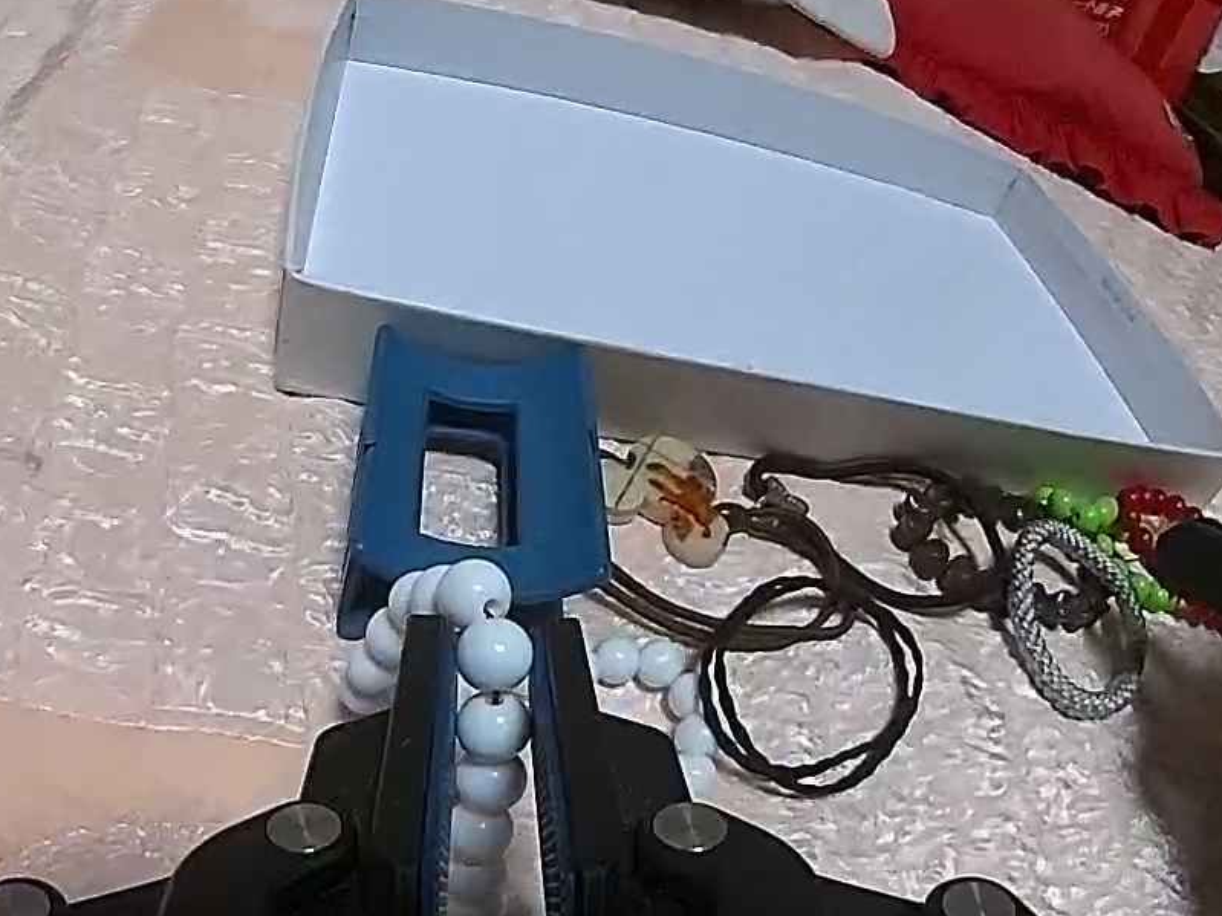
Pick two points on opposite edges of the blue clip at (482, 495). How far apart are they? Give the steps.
Actual span ≈ 4.8 cm
Edges: (353, 481), (603, 509)
Span in pixels = √((603 - 353)² + (509 - 481)²) = 252 px
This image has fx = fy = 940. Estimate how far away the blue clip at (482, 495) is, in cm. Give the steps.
Distance from the camera = focal length · actual span / span in pixels = 940 · 4.8 / 252 = 17.9 cm
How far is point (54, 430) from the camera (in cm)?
19.5
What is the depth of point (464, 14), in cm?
35.8
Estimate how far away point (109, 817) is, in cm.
14.0
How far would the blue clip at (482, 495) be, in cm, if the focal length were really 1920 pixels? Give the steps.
Distance from the camera = focal length · actual span / span in pixels = 1920 · 4.8 / 252 = 36.6 cm
